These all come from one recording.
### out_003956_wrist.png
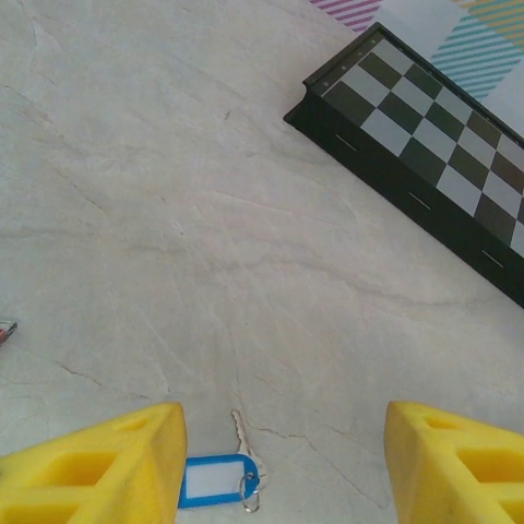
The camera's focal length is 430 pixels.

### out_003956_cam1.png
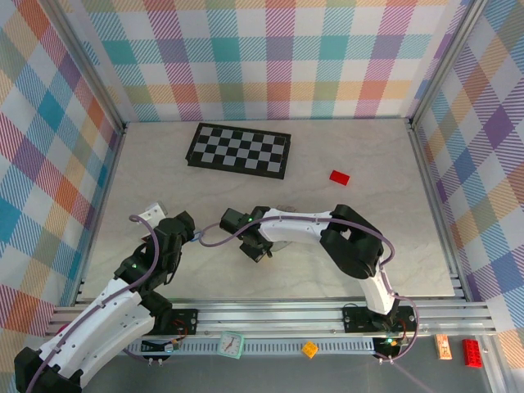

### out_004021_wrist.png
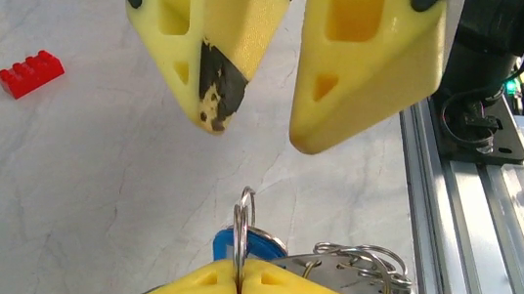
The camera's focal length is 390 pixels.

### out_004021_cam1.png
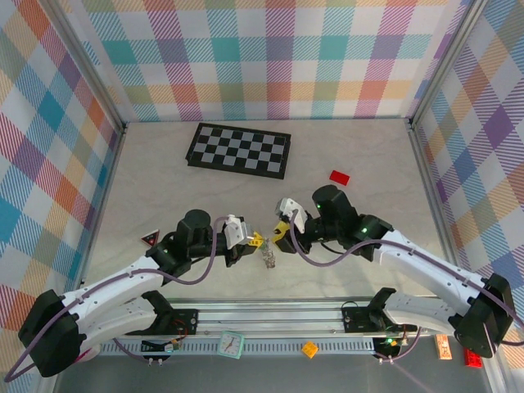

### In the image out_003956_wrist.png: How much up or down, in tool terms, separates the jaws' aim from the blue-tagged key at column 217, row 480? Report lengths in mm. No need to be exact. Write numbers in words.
One hundred twenty-one millimetres down

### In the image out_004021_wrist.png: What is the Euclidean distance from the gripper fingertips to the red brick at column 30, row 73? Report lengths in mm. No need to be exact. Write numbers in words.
Four hundred twenty-six millimetres

